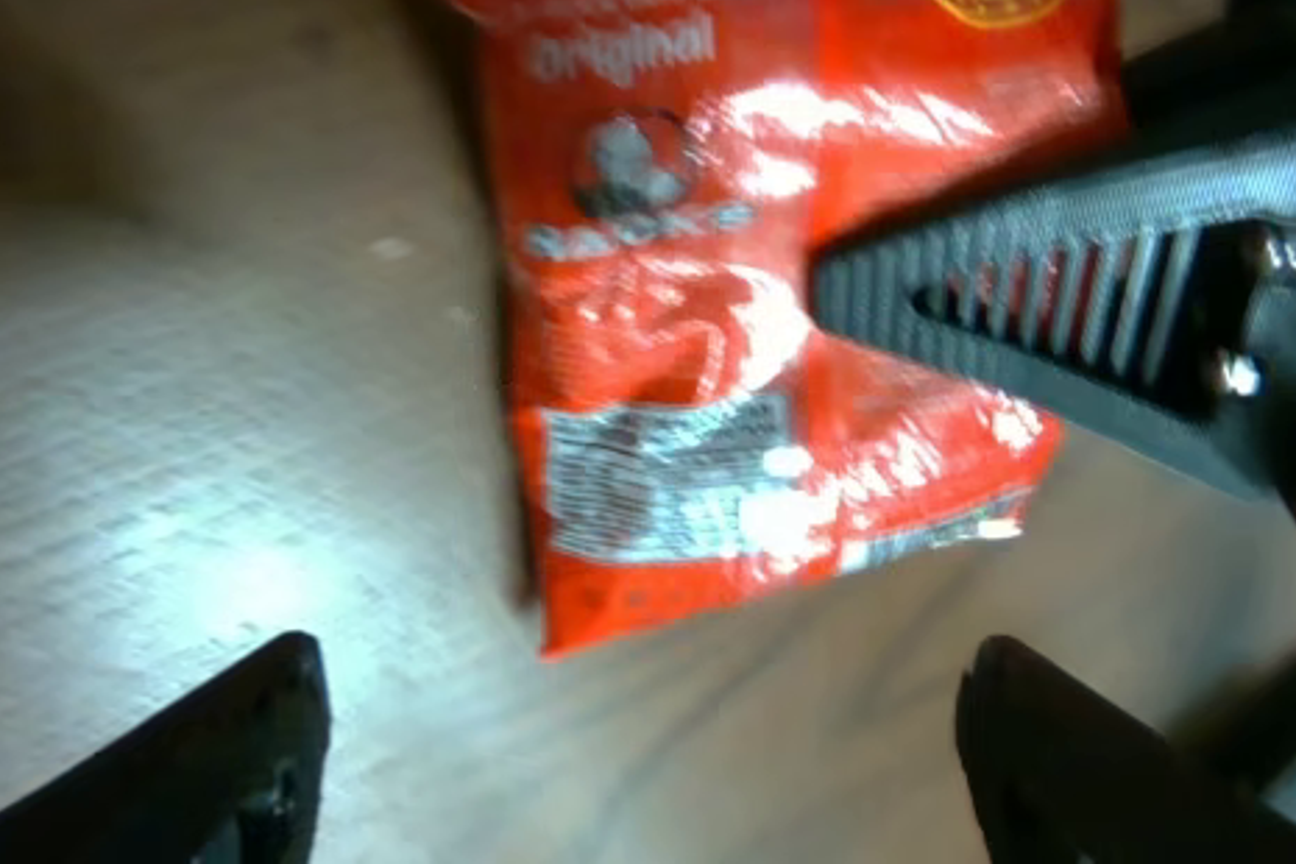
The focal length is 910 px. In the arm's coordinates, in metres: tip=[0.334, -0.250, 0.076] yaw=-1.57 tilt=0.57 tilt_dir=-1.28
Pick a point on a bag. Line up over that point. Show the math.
Bag: pixel (787, 37)
Spot straight below the gripper: (386, 426)
Error right in the picture ≈ 0.047 m
Error up in the picture ≈ 0.067 m
Picture right, in the arm's axes = (cos(yaw), sin(yaw)) = (cos(-1.57), sin(-1.57)) = (0.001, -1.000)
Picture up, in the arm's axes = (-sin(yaw), cos(yaw)) = (1.000, 0.001)
Move = error right · picture right + error up · picture up = 0.047 · (0.001, -1.000) + 0.067 · (1.000, 0.001) = (0.067, -0.047) m
Goal = tip + move = (0.334, -0.250) + (0.067, -0.047) = (0.401, -0.297) m
Distance to move = √(0.067² + (-0.047)²) = 0.082 m
Already lined up (within 0.02 m)? 0.082 ≥ 0.02, so no
